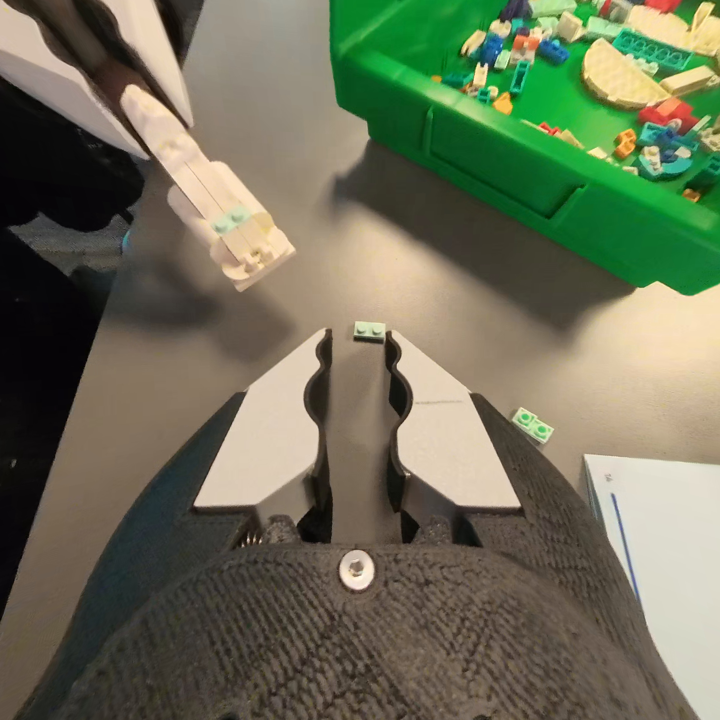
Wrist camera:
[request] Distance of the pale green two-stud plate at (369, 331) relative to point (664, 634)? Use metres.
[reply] 0.161 m
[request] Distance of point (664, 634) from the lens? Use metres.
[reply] 0.108 m
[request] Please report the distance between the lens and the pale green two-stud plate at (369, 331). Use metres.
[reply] 0.156 m
